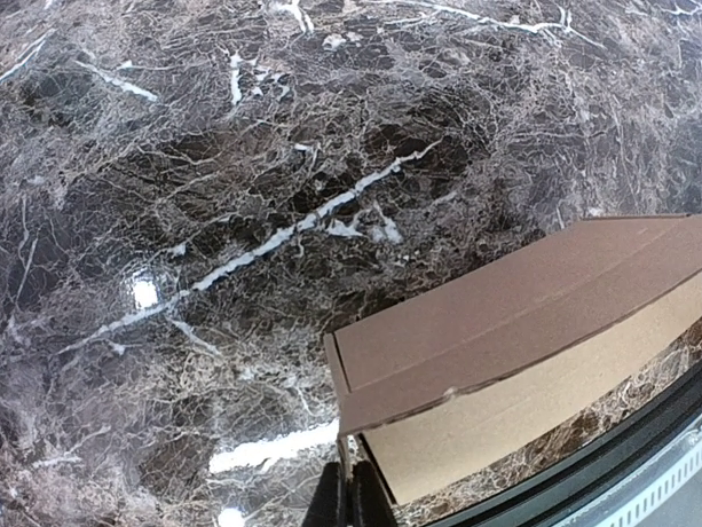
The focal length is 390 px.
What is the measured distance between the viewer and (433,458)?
0.12 metres

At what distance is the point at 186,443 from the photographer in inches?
8.09

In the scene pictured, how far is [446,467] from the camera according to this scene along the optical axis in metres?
0.12

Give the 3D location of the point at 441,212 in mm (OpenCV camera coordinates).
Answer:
(56, -31, 237)

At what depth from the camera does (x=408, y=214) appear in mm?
234

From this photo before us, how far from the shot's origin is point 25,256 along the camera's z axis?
19.8cm

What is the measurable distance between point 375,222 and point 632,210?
0.22m

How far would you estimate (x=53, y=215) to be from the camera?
20.3 centimetres

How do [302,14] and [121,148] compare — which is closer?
[121,148]

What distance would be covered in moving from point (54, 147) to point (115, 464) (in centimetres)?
21.4

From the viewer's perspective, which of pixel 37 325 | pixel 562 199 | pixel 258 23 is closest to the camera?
pixel 37 325

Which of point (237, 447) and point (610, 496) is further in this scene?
point (610, 496)

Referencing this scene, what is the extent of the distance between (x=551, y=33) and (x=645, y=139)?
0.411ft

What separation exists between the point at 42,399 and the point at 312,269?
7.97 inches

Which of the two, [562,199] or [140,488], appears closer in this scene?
[140,488]

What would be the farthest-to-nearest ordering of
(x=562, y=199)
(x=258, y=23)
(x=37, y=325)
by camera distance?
(x=562, y=199)
(x=258, y=23)
(x=37, y=325)

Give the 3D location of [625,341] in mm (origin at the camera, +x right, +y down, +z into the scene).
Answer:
(113, 32, 133)

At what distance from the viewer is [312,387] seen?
8.60 inches

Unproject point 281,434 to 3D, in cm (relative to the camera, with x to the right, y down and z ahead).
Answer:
(-4.1, 10.1, 21.4)

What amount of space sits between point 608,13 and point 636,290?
35.6 cm

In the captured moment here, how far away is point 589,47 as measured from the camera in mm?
272

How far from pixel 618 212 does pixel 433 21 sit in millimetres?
205

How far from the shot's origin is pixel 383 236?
231 mm
